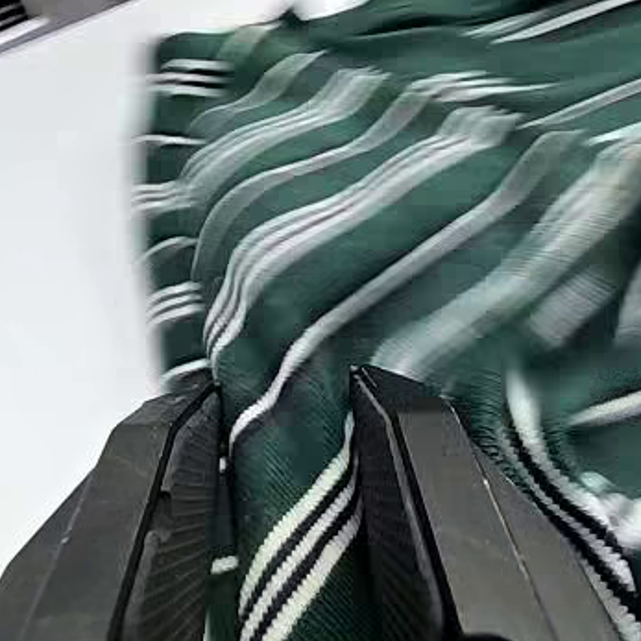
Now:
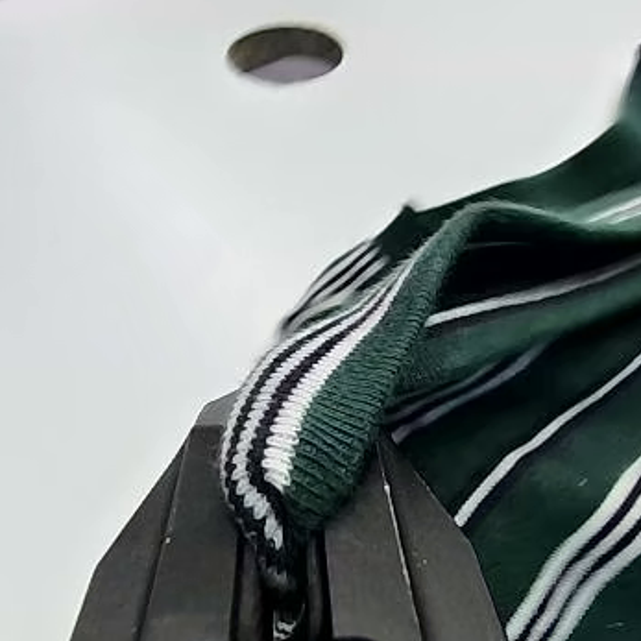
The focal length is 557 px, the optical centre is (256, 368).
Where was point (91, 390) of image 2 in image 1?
[42, 380]
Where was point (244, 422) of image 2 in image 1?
moved
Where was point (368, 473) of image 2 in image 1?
on the gripper
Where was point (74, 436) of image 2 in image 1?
[1, 434]
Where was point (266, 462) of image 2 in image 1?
moved
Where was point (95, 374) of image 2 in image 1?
[55, 360]
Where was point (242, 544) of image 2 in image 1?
on the gripper
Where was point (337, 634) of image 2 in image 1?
on the gripper
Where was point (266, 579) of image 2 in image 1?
on the gripper
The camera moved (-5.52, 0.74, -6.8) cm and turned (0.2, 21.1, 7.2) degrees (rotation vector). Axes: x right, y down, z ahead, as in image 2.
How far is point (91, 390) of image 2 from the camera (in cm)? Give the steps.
In image 1: (42, 380)
Lens distortion: small
Corrected for the turn = (42, 380) rotated by (-0.2, -21.1, -7.2) degrees = (-242, 434)
Disparity in x = -242 − 91 = -333 px
Pixels from centre = -242 − 256 = -498 px
Depth = (focal length × move right − pixels from centre × move ahead) / disparity = (557 × (-5.52) − (-498) × (-6.8)) / (-333) = (-3074.64 − 3386.4) / (-333) = -6461.04 / (-333) = 19.4 cm
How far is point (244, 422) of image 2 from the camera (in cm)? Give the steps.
In image 1: it moved, so can't triangulate
Depth by eye ≈ 7.1 cm
